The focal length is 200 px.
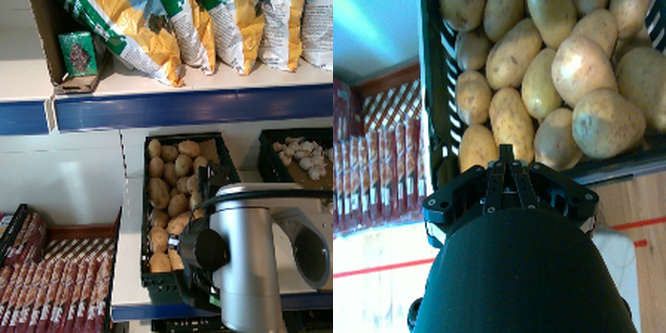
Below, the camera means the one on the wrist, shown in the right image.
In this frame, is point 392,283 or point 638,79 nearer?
point 638,79

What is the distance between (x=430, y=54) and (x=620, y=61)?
11.46 inches

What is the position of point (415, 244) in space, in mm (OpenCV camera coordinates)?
(-385, 281, 950)

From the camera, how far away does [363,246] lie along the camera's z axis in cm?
102.2

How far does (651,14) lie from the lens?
312 millimetres

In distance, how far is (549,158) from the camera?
0.922 feet

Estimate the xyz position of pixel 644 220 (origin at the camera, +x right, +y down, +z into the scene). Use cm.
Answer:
(54.7, 15.6, 74.7)

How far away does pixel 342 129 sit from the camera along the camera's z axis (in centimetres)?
86.5

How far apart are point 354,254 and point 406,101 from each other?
0.66 meters

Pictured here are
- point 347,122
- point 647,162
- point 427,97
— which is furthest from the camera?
point 347,122

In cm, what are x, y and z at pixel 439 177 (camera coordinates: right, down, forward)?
(-8.6, 1.4, 30.0)

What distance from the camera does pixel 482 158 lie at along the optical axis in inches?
12.84

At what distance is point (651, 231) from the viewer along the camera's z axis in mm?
739

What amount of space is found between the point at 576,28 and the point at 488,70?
150mm

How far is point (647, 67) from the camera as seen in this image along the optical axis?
26.1 cm

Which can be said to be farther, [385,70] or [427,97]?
[385,70]

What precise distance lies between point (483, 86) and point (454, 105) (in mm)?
69

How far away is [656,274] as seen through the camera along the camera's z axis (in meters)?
0.72

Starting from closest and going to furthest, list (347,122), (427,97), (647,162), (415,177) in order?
1. (647,162)
2. (427,97)
3. (415,177)
4. (347,122)

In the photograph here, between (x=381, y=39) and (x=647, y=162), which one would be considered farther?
(x=381, y=39)

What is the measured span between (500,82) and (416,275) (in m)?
0.85

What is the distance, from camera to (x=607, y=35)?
0.976ft

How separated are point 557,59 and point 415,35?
0.70m
